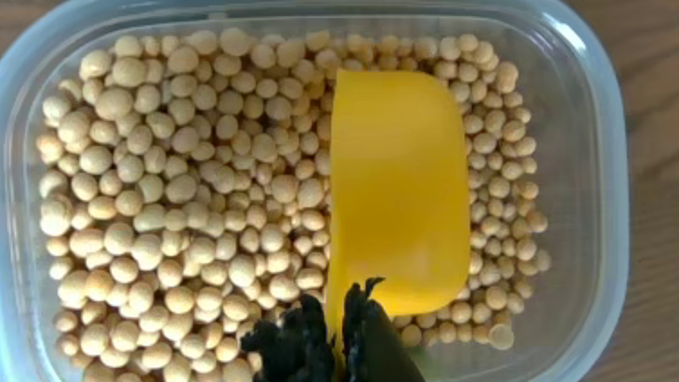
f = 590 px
1. Set the gripper width for the scoop: how wide is it?
about 3.2 cm
2. Tell me how long the scoop is, end to end.
about 5.7 cm
3. How far away does the scoop sit from the point where this was shot?
about 13.6 cm
